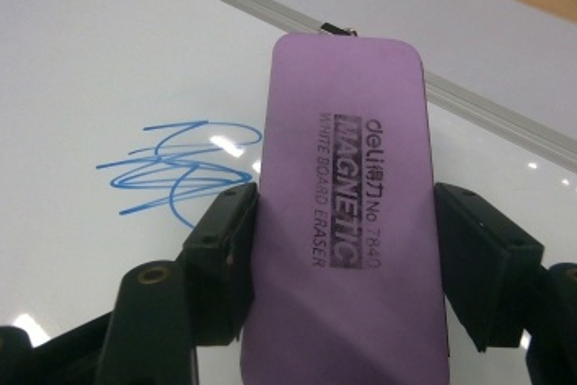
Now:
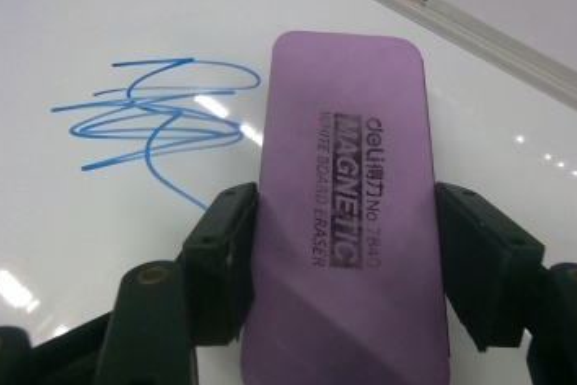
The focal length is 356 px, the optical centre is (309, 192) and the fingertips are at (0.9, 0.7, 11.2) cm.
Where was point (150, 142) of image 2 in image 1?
[173, 190]
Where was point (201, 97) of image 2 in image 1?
[214, 152]
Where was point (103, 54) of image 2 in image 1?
[135, 121]
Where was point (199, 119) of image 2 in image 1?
[213, 170]
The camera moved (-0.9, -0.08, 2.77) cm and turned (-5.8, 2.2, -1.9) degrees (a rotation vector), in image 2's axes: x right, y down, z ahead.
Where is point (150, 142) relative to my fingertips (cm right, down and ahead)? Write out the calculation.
Same point in image 1: (173, 190)
Lens distortion: small
Corrected for the turn = (173, 190) rotated by (5.8, -2.2, 1.9) degrees = (157, 149)
Disparity in x = 157 - 150 = 7 px, too small to triangulate
Depth by eye ~ 13.3 cm
Right of the camera = (x - centre x) * depth / focal length = (150 - 309) * 13.3 / 356 = -5.9 cm
Down from the camera = (y - centre y) * depth / focal length = (142 - 192) * 13.3 / 356 = -1.9 cm
Offset = (right, down, depth) - fingertips = (-5.9, -1.9, 13.3) - (0.9, 0.7, 11.2) = (-6.8, -2.6, 2.1) cm
Between the fingers? no
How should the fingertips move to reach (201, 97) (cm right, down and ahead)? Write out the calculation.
Same point in image 1: (214, 152)
Lens distortion: small
Corrected for the turn = (214, 152) rotated by (5.8, -2.2, 1.9) degrees = (199, 111)
Disparity in y = 111 - 97 = 14 px
Pixels from centre = 111 - 192 = -81 px
Depth = (focal length * move down - pixels from centre * move ahead) / disparity = (356 * (-0.08) - (-81) * 2.77) / 14 = (-28.48 - (-224.37)) / 14 = 195.89 / 14 = 14.0 cm
Right of the camera = (x - centre x) * depth / focal length = (201 - 309) * 14.0 / 356 = -4.2 cm
Down from the camera = (y - centre y) * depth / focal length = (97 - 192) * 14.0 / 356 = -3.7 cm
Offset = (right, down, depth) - fingertips = (-4.2, -3.7, 14.0) - (0.9, 0.7, 11.2) = (-5.1, -4.4, 2.8) cm
Between the fingers? no
